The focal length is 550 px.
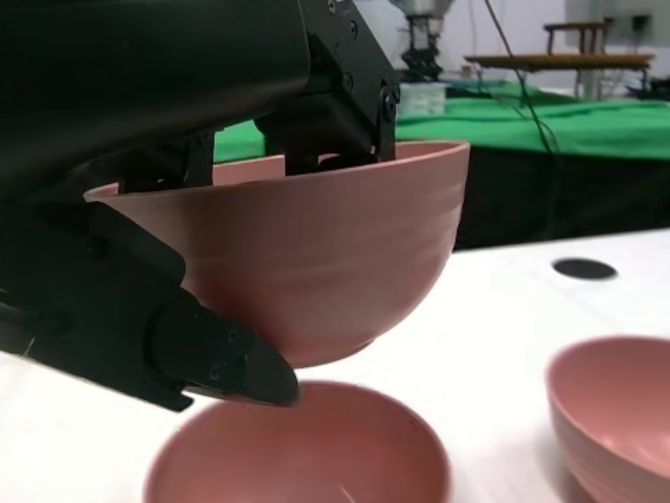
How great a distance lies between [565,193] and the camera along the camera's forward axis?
92.1cm

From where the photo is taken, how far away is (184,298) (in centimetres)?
10.1

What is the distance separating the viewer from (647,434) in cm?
29.8

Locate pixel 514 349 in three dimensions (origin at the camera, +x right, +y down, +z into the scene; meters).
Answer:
(0.133, 0.073, 0.414)

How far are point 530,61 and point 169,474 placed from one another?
1.069 meters

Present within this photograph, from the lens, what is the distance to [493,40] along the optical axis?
1874 millimetres

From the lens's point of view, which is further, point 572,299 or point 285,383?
point 572,299

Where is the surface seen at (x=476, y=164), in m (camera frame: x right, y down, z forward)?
(0.225, -0.139, 0.873)

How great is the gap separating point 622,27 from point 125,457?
1.583 meters

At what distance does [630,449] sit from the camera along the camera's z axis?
29.5 centimetres

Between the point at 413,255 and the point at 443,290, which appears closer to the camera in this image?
the point at 413,255

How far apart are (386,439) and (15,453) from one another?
0.220m

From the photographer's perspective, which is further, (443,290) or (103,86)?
(443,290)

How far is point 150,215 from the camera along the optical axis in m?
0.118

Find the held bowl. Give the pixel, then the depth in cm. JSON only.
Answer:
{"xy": [314, 245], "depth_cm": 11.9}

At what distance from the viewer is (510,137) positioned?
87.4 centimetres

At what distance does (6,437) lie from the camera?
332mm

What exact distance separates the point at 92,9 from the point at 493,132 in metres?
0.877
